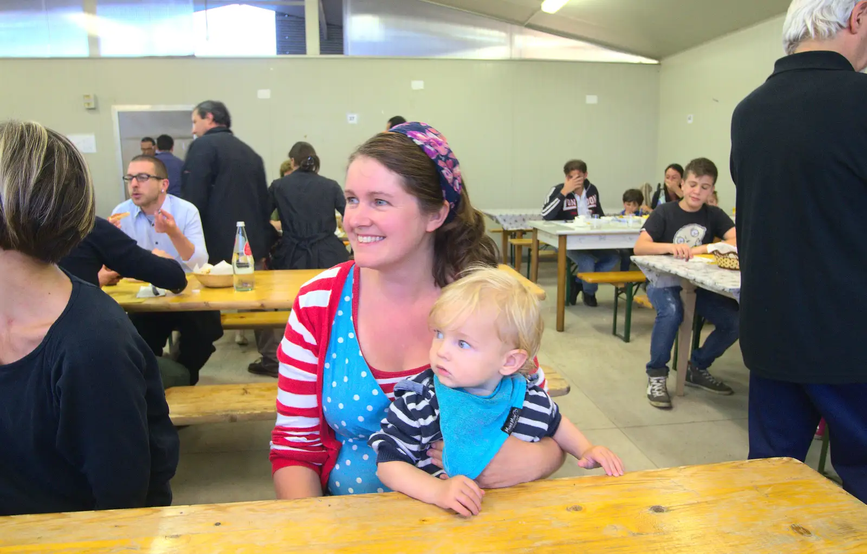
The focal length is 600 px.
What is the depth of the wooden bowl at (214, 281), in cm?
291.8
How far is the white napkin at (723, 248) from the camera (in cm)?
341.6
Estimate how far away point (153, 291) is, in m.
2.74
